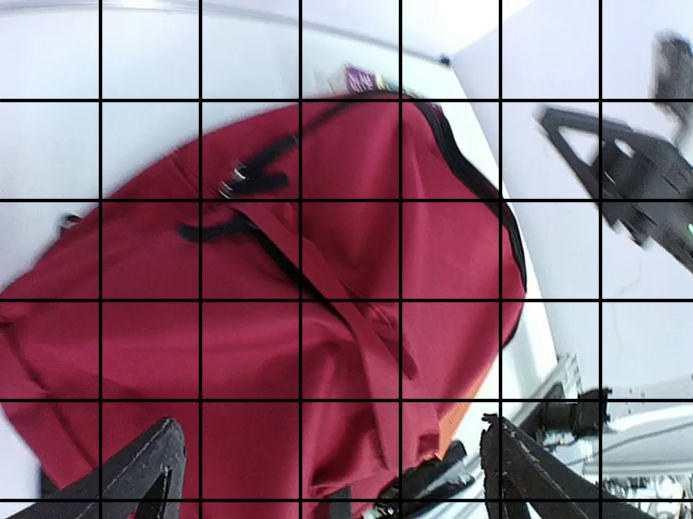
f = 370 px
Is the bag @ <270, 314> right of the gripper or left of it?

left

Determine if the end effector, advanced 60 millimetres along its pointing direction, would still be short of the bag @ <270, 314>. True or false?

true

